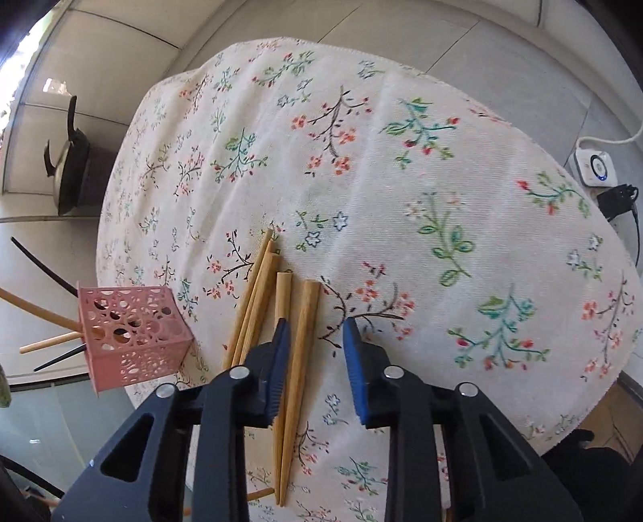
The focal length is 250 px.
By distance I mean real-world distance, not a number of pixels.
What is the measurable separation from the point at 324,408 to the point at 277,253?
0.102 meters

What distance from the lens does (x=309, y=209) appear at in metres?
0.139

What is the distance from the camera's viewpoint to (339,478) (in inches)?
5.17

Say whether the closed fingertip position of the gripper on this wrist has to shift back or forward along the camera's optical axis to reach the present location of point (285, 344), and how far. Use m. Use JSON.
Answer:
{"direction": "back", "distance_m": 0.021}

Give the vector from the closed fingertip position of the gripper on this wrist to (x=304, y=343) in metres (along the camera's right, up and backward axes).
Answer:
(-0.009, -0.008, -0.009)

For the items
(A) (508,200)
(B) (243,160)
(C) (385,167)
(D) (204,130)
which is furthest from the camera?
(D) (204,130)

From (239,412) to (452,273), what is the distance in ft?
0.346

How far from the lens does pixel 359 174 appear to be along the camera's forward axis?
124 millimetres

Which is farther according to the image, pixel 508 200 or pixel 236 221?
pixel 236 221

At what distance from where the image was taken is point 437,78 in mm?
109

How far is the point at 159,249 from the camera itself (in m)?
0.226

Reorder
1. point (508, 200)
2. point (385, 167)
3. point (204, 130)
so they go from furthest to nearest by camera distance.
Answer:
point (204, 130)
point (385, 167)
point (508, 200)

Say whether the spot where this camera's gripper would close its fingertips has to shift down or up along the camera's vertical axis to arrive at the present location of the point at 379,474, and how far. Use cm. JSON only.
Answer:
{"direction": "down", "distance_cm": 10.2}

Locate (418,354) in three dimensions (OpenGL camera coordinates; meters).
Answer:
(0.051, -0.045, -0.113)

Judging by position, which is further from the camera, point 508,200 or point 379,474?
point 379,474

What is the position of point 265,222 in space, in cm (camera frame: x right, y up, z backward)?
(-3.4, 2.8, -15.4)

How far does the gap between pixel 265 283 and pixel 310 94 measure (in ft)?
0.419

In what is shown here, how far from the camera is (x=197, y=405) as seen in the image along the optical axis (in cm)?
6.7

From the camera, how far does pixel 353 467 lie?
0.127m

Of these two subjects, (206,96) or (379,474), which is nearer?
(379,474)

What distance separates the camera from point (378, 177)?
0.392 feet

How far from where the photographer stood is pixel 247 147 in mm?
161

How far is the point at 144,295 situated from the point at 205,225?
0.095m

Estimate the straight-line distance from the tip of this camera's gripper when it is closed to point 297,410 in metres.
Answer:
0.063

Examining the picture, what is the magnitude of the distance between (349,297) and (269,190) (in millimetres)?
83

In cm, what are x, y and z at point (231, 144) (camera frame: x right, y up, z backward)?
(-6.7, 9.5, -16.8)

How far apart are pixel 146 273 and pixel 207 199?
14.6 centimetres
